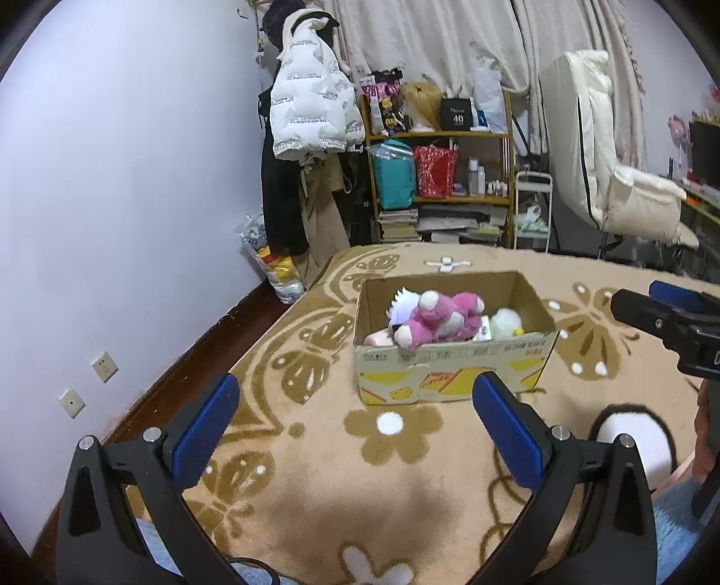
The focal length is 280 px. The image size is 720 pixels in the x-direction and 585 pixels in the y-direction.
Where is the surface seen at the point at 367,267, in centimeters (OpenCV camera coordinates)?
(2.9, -6.8, 70.9)

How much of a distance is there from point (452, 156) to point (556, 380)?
3.678 feet

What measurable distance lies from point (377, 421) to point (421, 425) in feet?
0.181

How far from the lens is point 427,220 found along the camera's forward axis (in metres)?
1.329

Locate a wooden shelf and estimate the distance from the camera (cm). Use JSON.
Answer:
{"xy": [465, 200], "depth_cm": 119.8}

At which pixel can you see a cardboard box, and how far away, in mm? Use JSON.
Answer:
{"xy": [450, 376], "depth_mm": 301}

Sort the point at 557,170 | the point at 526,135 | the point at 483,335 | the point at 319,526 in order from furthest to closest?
the point at 526,135 > the point at 557,170 > the point at 483,335 > the point at 319,526

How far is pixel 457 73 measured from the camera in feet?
3.179

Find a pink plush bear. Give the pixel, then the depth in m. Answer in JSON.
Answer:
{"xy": [439, 317], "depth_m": 0.256}

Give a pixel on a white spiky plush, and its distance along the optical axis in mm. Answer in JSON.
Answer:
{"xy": [401, 299], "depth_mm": 334}

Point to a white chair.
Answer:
(617, 189)

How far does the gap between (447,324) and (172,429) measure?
0.845 feet

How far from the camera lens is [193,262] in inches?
40.92

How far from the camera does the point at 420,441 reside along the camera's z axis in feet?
0.939

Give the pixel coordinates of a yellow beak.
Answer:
(518, 331)

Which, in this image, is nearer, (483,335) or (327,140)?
(483,335)

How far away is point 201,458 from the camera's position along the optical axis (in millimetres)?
65

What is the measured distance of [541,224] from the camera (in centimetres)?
109.0

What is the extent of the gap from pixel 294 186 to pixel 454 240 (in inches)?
32.08

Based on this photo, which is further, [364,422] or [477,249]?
[477,249]

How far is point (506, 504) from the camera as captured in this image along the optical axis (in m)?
0.194

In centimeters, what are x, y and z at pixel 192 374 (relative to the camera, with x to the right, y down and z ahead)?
(-71.8, 35.2, 103.0)

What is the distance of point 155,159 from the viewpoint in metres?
0.773
